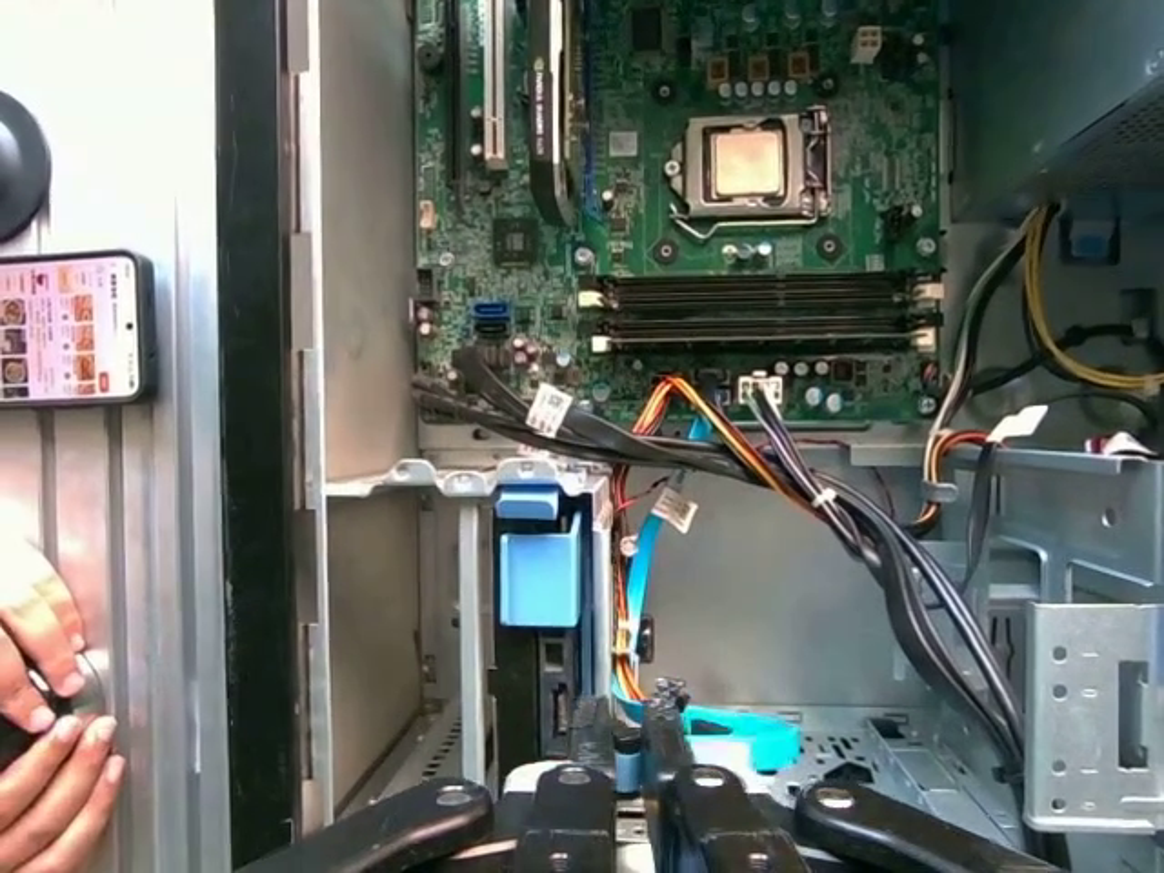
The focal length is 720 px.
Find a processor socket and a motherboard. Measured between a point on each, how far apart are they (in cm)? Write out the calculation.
Processor socket: pixel (750, 168), depth ≈ 32.6 cm
Motherboard: pixel (668, 186), depth ≈ 33.4 cm
Difference in the image plane ≈ 3.7 cm
Depth difference = 33.4 − 32.6 = 0.8 cm
Straight-line distance = √(difference in the image plane² + depth difference²) = √(3.7² + 0.8²) = 3.8 cm
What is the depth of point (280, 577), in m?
0.191
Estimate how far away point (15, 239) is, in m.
0.382
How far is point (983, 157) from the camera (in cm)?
30.2
